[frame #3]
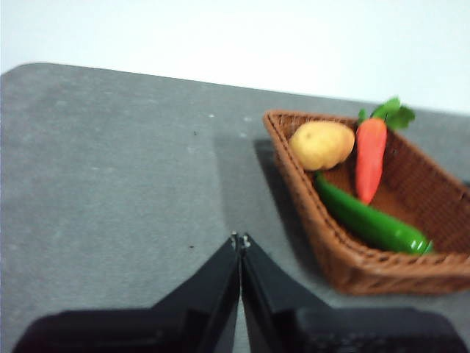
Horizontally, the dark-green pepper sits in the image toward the right.
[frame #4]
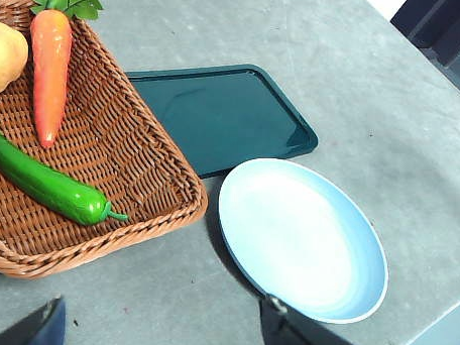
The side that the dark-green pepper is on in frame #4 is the left.
